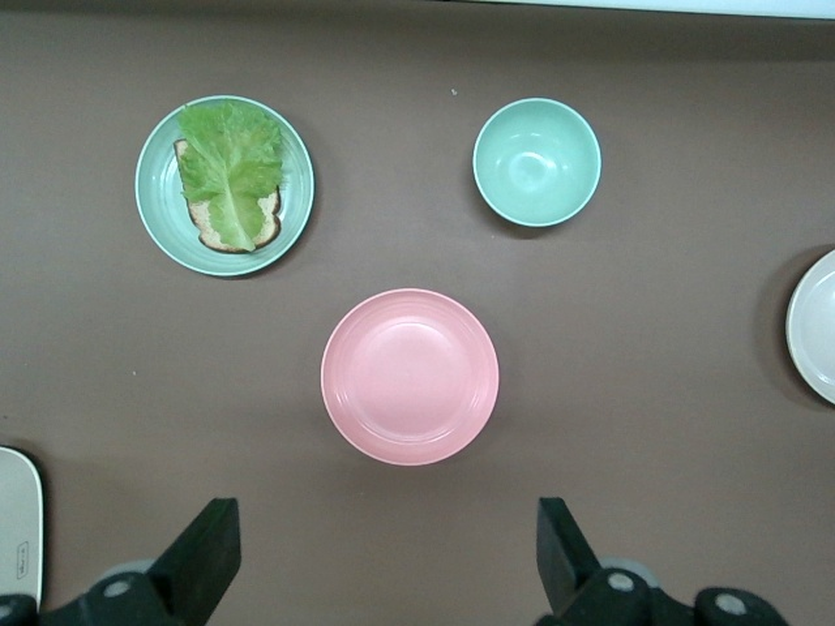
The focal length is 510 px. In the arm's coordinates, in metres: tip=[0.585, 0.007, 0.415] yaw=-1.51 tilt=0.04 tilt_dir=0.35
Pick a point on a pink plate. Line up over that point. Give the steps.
Pink plate: at (410, 376)
Spot straight below the gripper: (417, 353)
Error right in the image ≈ -0.009 m
Error up in the image ≈ -0.026 m
Image right, in the arm's axes = (cos(yaw), sin(yaw)) = (cos(-1.51), sin(-1.51)) = (0.061, -0.998)
Image up, in the arm's axes = (-sin(yaw), cos(yaw)) = (0.998, 0.061)
Move = error right · image right + error up · image up = -0.009 · (0.061, -0.998) + (-0.026) · (0.998, 0.061) = (-0.026, 0.007) m
New position = tip + move = (0.585, 0.007) + (-0.026, 0.007) = (0.559, 0.014) m
Distance to move = √((-0.026)² + 0.007²) = 0.027 m
Lined up before the move (within 0.02 m)? 0.027 ≥ 0.02, so no
